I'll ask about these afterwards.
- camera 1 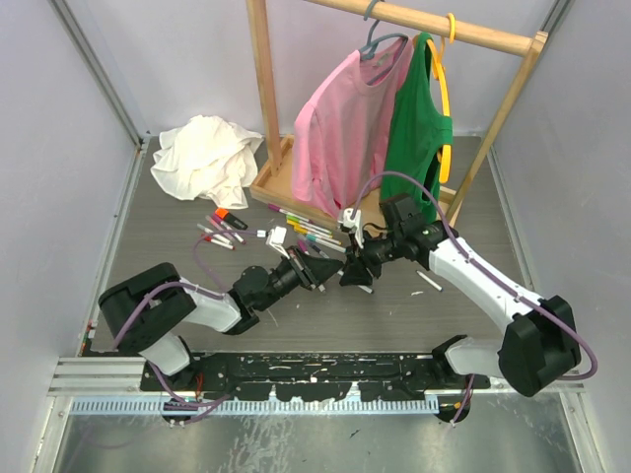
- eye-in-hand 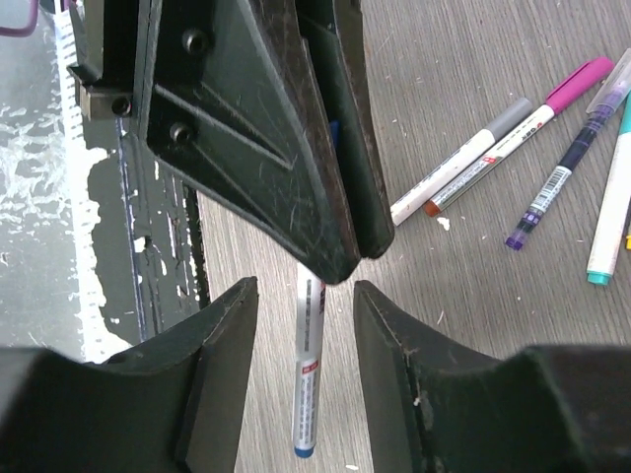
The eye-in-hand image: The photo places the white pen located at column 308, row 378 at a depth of 14.1 cm.
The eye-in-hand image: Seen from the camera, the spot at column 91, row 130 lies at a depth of 37.1 cm.
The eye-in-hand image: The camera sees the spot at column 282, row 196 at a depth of 11.6 cm.
